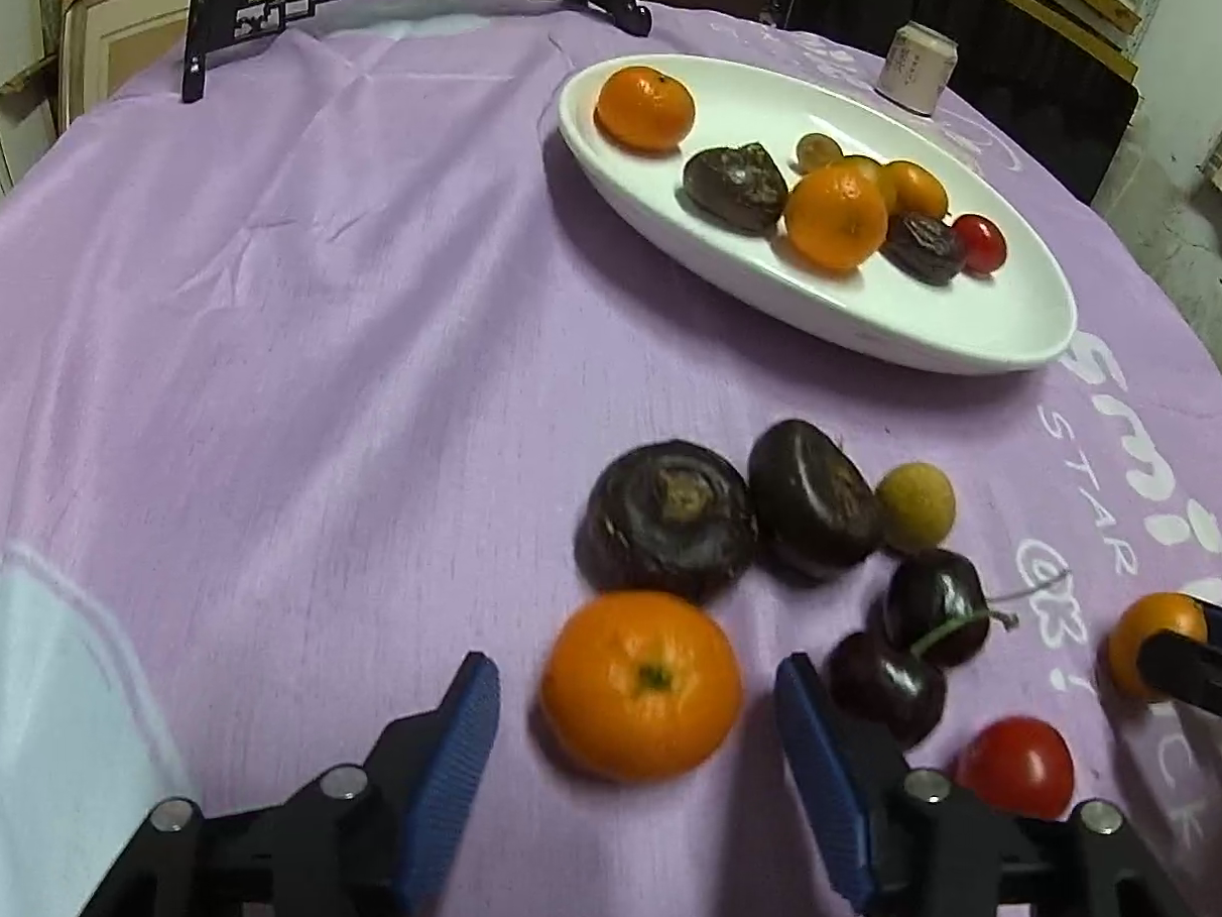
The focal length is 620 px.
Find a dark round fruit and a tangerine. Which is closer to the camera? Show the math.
Dark round fruit: at (666, 514), depth: about 13.3 cm
Tangerine: at (638, 683), depth: about 10.3 cm
Depths: 10.3 < 13.3
Closer to the camera: tangerine
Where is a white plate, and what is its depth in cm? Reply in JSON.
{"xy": [1014, 319], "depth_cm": 24.1}
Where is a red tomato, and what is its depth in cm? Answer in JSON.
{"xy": [1019, 765], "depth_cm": 11.0}
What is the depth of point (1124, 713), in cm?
14.9
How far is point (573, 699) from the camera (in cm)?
10.3
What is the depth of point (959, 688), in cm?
14.4
